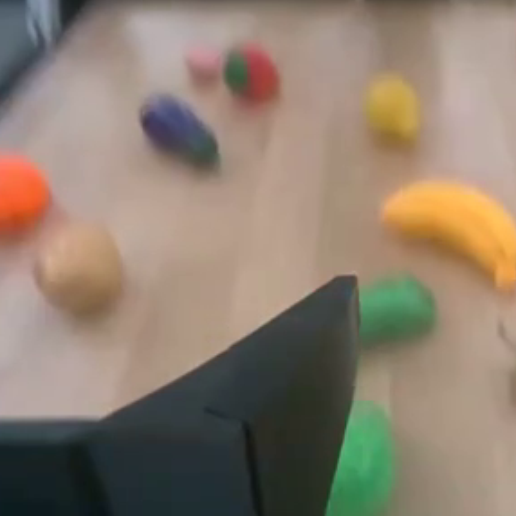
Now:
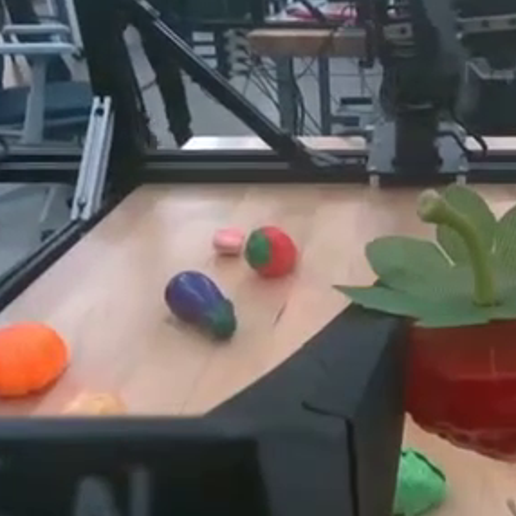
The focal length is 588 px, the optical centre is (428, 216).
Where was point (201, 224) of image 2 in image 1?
[174, 42]
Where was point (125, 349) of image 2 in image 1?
[108, 180]
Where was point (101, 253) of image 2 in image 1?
[70, 75]
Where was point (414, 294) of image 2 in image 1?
moved
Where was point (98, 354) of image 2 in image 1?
[81, 186]
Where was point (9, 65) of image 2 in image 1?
out of view
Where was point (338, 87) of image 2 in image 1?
out of view
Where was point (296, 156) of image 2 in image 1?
out of view
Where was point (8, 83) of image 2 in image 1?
out of view
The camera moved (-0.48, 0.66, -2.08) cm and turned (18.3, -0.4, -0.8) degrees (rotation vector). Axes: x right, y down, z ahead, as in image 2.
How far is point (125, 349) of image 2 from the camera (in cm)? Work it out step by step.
Same point in image 1: (108, 180)
Lens distortion: small
With the camera's turn undone = (108, 180) rotated by (-18.3, 0.4, 0.8) degrees = (103, 366)
Disparity in x = 103 - 125 = -22 px
Pixels from centre = 103 - 428 = -325 px
Depth = (focal length * move right - pixels from centre * move ahead) / disparity = (588 * (-0.48) - (-325) * (-2.08)) / (-22) = (-282.24 - 676) / (-22) = -958.24 / (-22) = 43.6 cm
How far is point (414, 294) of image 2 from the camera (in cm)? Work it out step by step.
Same point in image 1: it moved, so can't triangulate
Depth ~ 9.7 cm
